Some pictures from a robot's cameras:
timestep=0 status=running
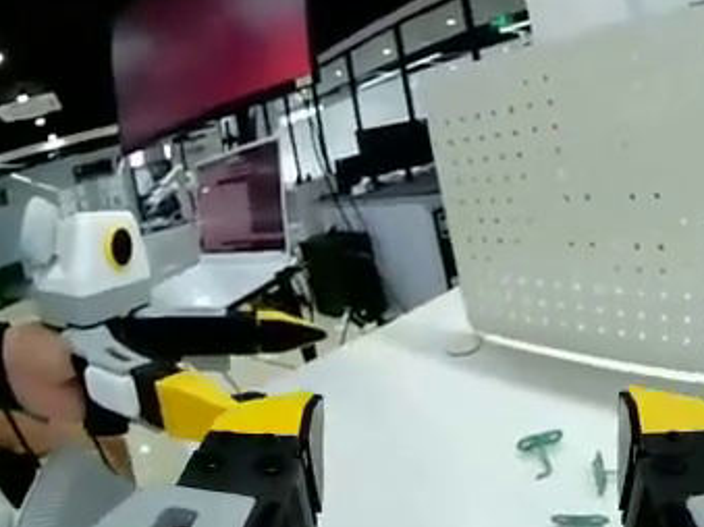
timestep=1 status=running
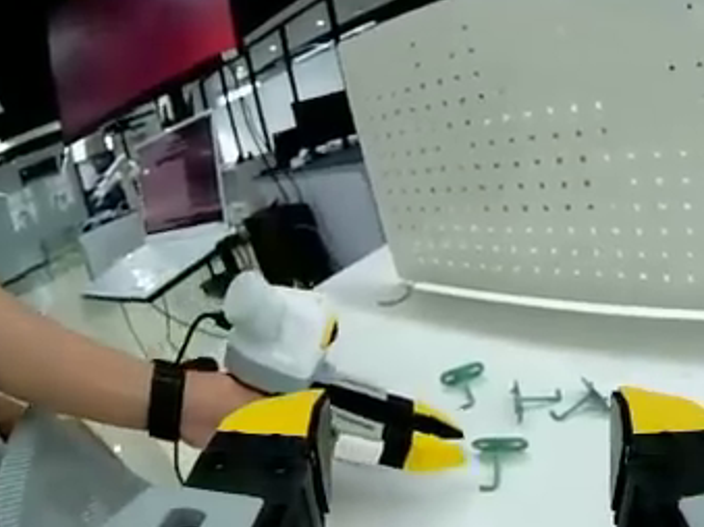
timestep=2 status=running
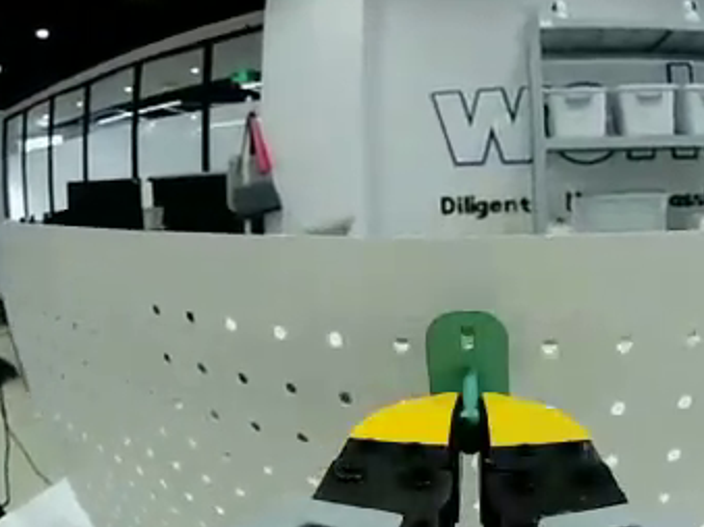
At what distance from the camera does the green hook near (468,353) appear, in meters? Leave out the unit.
0.129
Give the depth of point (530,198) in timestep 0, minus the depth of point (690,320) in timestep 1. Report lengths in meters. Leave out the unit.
0.107
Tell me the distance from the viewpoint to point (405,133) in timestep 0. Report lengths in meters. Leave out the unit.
3.026
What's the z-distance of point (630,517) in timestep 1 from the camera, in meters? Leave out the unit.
0.062
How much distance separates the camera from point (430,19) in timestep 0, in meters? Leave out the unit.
3.970
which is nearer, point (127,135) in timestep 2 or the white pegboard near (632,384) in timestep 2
white pegboard near (632,384) in timestep 2
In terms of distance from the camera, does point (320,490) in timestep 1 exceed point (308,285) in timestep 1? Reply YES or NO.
NO
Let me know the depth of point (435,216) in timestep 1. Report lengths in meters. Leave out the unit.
0.560
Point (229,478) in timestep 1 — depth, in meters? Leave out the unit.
0.080
